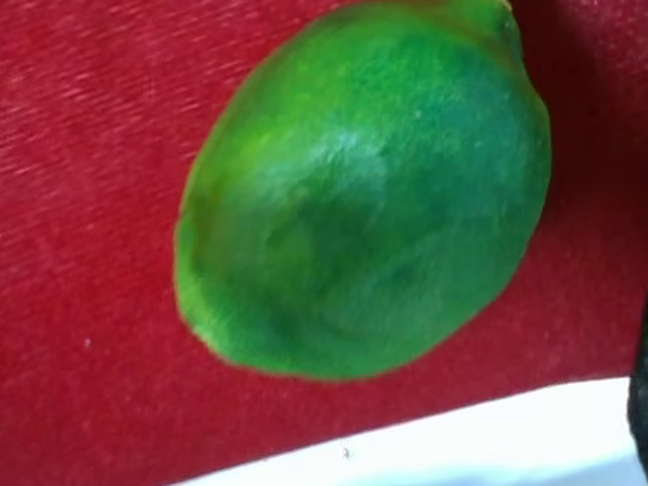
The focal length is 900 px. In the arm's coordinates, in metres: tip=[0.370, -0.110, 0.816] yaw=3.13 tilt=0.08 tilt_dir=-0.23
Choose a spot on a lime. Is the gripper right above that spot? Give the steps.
Lime: pixel (366, 185)
Spot straight below the gripper: (296, 229)
Offset right in the image ≈ 0.012 m
Offset up in the image ≈ 0.008 m
Image right, in the arm's axes = (cos(yaw), sin(yaw)) = (cos(3.13), sin(3.13)) = (-1.000, 0.012)
Image up, in the arm's axes = (-sin(yaw), cos(yaw)) = (-0.012, -1.000)
Move = offset right × image right + offset up × image up = 0.012 × (-1.000, 0.012) + 0.008 × (-0.012, -1.000) = (-0.012, -0.008) m
Goal = tip + move = (0.370, -0.110) + (-0.012, -0.008) = (0.358, -0.118) m
Distance to move = √((-0.012)² + (-0.008)²) = 0.014 m
Lined up (within 0.02 m)? 0.014 < 0.02, so yes
